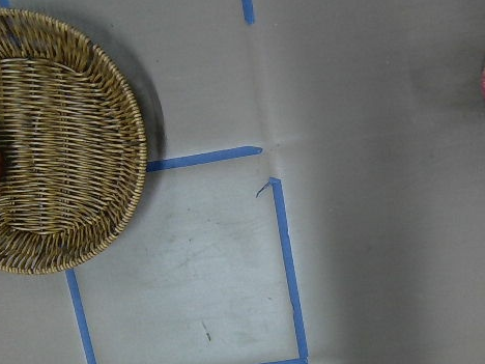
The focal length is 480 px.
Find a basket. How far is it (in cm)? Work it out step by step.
Location: (38, 88)
Edges: (50, 18), (50, 272)
Size in the image = 272 - 18 = 254 px
Actual size ~ 23.9 cm
Depth = focal length * actual size / size in the image = 480 * 23.9 / 254 = 45.2 cm
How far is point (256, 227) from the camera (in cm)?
50.8
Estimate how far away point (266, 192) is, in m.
0.500
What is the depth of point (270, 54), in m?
0.470
